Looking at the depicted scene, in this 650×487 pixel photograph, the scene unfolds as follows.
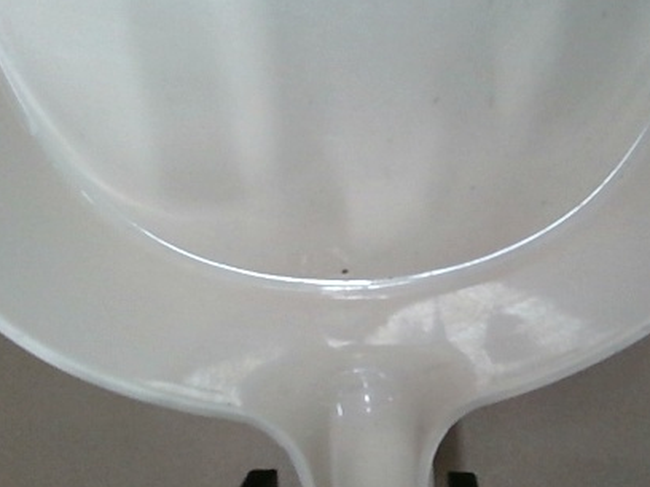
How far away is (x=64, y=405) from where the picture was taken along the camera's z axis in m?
0.21

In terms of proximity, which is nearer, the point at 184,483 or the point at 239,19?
the point at 239,19

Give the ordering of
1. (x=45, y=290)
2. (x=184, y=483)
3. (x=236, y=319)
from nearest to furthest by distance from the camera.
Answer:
(x=45, y=290) → (x=236, y=319) → (x=184, y=483)

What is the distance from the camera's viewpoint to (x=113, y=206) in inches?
7.48

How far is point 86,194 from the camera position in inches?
7.43

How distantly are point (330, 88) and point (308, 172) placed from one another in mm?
24

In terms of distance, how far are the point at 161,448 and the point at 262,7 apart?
14.5cm

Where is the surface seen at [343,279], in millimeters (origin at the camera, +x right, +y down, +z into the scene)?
(6, 11, 187)

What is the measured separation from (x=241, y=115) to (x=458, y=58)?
0.206 feet

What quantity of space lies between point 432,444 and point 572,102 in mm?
102

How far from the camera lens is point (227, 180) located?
0.19 meters

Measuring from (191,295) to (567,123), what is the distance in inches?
4.60

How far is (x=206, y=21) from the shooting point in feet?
0.58

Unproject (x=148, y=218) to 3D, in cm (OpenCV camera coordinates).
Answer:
(-5.1, -0.7, 19.1)

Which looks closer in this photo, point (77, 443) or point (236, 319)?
point (236, 319)

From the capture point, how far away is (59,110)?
0.19m

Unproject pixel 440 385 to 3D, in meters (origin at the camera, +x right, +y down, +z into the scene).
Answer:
(0.030, 0.037, 0.154)

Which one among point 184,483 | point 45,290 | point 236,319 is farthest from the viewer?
point 184,483

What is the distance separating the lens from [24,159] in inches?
7.06

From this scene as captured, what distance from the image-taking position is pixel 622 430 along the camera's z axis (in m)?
0.19

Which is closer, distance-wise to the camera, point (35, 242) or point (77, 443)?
point (35, 242)

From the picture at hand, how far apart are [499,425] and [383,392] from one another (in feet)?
0.21

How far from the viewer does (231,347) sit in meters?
0.16
